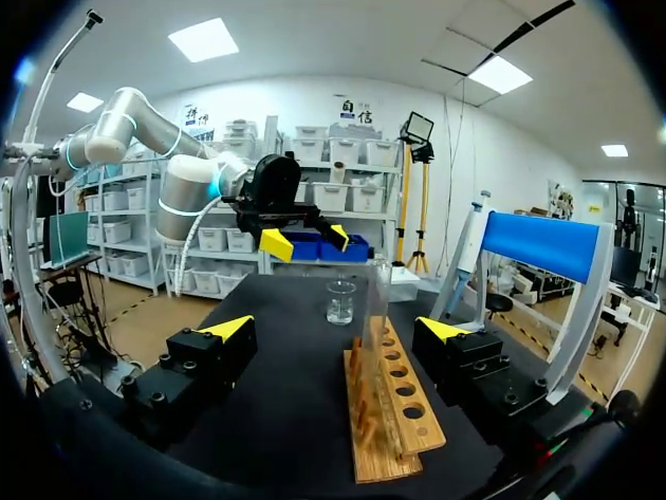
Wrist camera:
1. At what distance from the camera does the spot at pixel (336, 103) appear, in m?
2.141m
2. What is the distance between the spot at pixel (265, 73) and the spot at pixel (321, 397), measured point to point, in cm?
296.8cm
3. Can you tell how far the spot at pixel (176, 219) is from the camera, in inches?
13.3in
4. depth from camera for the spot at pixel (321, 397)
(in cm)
26.2cm
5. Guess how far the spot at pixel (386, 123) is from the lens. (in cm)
220.8cm
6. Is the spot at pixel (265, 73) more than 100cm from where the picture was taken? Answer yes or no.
Yes
